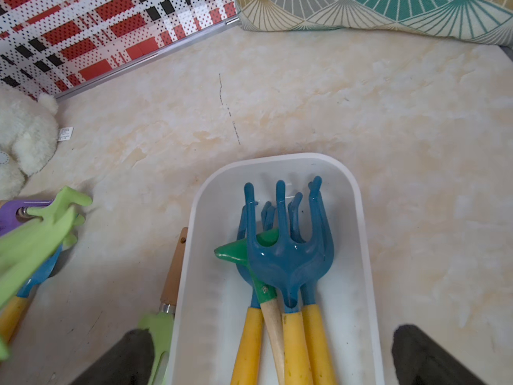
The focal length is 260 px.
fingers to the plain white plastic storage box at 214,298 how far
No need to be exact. About 7 in
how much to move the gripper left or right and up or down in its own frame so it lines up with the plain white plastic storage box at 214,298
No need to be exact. Left: 2 in; down: 5 in
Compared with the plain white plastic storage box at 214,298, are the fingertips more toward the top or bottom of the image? Bottom
